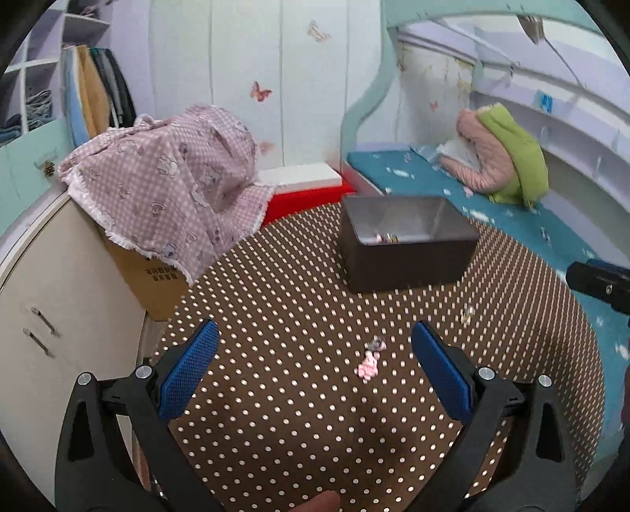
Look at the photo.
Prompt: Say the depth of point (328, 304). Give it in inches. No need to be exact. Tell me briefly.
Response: Maybe 10 inches.

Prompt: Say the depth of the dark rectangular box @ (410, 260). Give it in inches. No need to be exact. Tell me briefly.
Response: Maybe 9 inches.

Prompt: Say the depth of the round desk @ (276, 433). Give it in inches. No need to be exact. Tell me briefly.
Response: Maybe 6 inches.

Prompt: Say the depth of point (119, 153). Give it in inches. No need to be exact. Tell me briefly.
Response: Maybe 20 inches.

